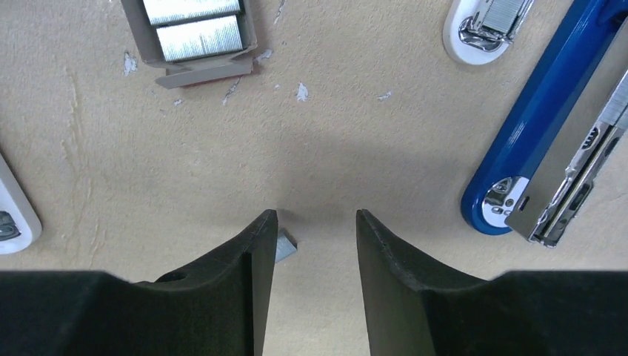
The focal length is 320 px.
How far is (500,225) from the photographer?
164mm

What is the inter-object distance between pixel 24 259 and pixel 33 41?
4.24 inches

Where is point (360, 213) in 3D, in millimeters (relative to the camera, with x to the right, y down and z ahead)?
(18, 13, 145)

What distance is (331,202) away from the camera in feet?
0.53

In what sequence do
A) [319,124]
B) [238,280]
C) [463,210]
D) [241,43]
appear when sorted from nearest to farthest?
[238,280] < [241,43] < [319,124] < [463,210]

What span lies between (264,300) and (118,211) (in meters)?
0.09

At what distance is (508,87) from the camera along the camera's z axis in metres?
0.15

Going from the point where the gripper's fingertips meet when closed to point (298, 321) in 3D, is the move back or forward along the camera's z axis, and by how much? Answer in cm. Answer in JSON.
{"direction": "forward", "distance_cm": 4.2}

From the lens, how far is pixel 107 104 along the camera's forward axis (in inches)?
5.33

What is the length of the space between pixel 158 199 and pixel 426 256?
0.414 feet

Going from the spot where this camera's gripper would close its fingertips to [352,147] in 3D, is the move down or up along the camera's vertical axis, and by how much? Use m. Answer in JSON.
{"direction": "up", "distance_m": 0.032}

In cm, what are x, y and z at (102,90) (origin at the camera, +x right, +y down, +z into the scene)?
(-9.1, -3.9, 13.3)

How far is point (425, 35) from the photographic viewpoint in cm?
13.4

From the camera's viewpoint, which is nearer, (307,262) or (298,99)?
(298,99)

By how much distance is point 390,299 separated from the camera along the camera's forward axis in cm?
7.9

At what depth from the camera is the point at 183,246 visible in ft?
0.54

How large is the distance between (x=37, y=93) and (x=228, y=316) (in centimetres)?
13.3

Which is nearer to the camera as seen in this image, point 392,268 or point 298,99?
point 392,268

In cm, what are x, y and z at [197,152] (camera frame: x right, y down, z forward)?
(-5.6, -1.4, 14.7)

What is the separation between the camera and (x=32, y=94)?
0.13 metres

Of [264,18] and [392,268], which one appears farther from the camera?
[264,18]

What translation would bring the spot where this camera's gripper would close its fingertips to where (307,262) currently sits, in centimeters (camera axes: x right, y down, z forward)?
(-0.5, 2.8, 2.6)

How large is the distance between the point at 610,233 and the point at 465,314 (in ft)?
0.66

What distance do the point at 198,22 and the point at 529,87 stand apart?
0.14 m

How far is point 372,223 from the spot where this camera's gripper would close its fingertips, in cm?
3.6

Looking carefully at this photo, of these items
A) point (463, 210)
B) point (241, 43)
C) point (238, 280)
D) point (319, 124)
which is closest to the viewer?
point (238, 280)

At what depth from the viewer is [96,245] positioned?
161 millimetres
